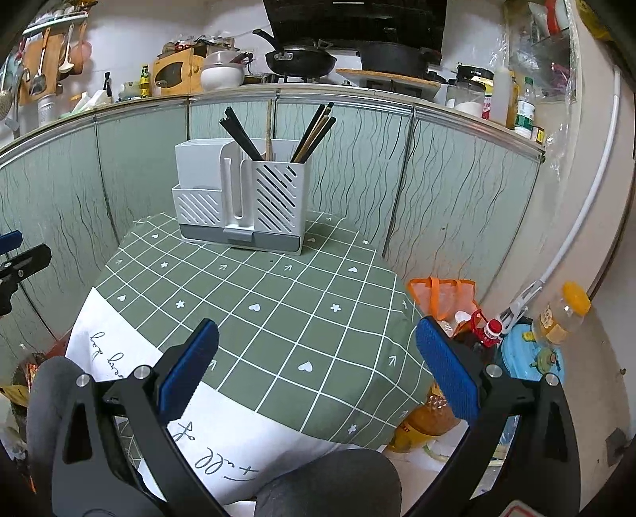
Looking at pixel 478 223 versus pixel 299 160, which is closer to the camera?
pixel 299 160

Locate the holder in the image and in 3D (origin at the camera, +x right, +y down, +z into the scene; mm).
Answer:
(243,199), at (-116, -88, 374)

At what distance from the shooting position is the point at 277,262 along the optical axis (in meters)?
0.402

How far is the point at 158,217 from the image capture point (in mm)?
477

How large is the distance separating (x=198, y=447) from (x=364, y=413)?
186 mm

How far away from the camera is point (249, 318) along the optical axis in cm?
29.9

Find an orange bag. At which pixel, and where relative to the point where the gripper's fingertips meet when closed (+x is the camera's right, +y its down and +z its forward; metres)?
[441,298], offset (0.383, 0.098, 0.536)

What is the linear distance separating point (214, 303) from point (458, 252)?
2.429ft

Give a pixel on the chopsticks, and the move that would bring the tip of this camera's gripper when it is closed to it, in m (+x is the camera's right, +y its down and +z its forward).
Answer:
(314, 131), offset (-0.002, -0.191, 0.152)

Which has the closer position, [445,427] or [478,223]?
[445,427]

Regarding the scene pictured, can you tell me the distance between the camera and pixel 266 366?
0.806ft

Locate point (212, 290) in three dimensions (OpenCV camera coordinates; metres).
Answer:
(-0.149, 0.053, 0.330)

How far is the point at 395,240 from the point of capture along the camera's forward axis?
787mm

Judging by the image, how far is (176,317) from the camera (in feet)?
0.923

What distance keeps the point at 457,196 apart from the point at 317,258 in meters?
0.505

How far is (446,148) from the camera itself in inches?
22.77

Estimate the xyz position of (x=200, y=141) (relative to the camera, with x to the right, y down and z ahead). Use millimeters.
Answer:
(-205, -200, 366)

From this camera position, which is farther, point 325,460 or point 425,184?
point 425,184

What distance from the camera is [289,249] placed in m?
0.416

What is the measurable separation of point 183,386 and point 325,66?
1.148m
